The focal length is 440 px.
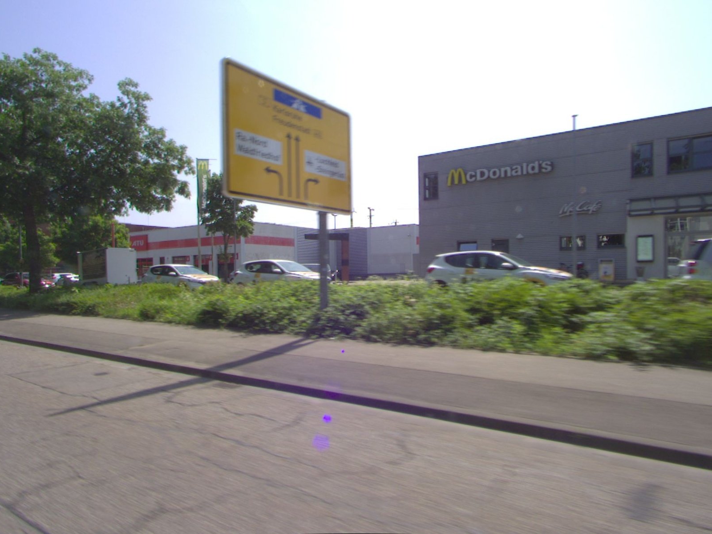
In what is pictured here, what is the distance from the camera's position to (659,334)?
21.2 ft

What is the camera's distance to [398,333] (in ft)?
28.5

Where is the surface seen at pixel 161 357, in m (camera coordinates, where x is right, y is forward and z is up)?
(-3.50, 7.83, -1.57)

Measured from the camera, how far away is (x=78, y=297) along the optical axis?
51.2 feet

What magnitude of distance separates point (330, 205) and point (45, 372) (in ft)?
19.7

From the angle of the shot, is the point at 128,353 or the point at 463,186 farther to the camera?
the point at 463,186

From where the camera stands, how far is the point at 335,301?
10.3 meters

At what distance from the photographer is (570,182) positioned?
23.1 m

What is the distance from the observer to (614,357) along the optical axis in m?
6.54

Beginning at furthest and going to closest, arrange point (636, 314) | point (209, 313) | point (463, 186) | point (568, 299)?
point (463, 186) > point (209, 313) > point (568, 299) > point (636, 314)

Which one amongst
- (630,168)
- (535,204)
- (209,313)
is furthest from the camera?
(535,204)

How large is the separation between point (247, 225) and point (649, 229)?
24967mm

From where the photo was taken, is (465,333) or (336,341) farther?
(336,341)

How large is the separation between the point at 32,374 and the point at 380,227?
53564 mm

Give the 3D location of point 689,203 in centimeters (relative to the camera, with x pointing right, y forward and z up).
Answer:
(1553, 2040, 285)

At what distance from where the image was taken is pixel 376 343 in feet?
27.8

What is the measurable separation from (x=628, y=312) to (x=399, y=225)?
50.5m

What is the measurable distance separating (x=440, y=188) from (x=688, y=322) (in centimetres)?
2127

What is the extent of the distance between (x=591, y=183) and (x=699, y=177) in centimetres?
438

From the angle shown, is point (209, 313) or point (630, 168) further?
point (630, 168)

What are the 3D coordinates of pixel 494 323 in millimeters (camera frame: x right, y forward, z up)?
(2745, 8683, -1082)

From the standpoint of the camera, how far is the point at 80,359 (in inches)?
327

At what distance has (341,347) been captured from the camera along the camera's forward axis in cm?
819
